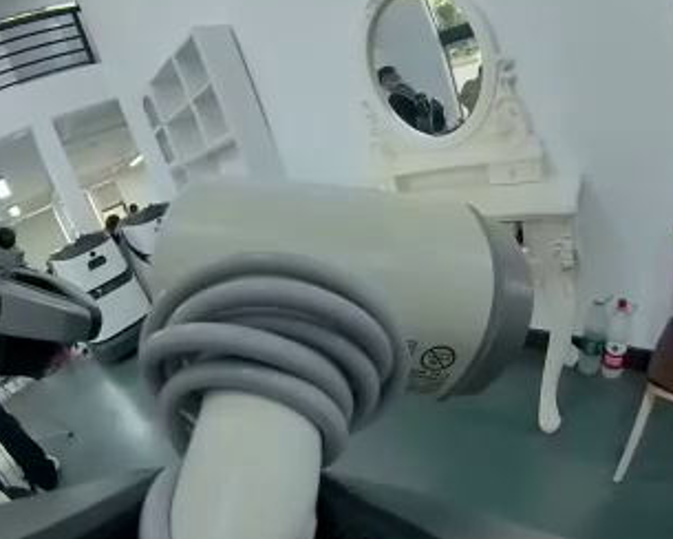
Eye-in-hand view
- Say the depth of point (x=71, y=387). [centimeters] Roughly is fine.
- Approximately 214 centimeters.
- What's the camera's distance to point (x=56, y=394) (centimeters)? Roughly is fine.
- It's about 209 centimeters away.
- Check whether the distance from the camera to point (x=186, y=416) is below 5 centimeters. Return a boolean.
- false
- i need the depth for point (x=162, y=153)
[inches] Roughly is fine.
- Somewhere near 99 inches.
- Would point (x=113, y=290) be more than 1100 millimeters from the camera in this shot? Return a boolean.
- true
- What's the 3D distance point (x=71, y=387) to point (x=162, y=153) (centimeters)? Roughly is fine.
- 222 centimeters or so.
